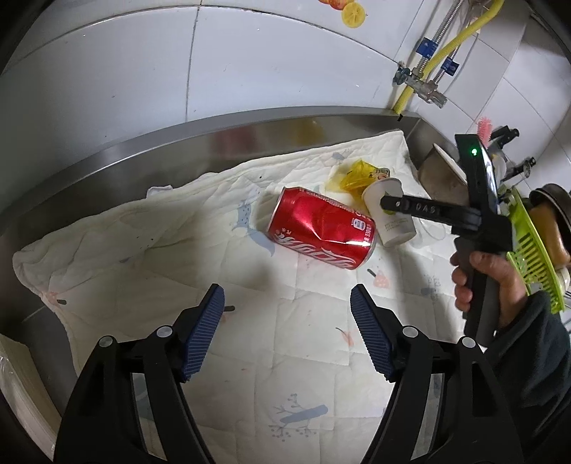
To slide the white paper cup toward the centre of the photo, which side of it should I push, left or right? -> right
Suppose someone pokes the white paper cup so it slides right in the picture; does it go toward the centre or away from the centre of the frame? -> away from the centre
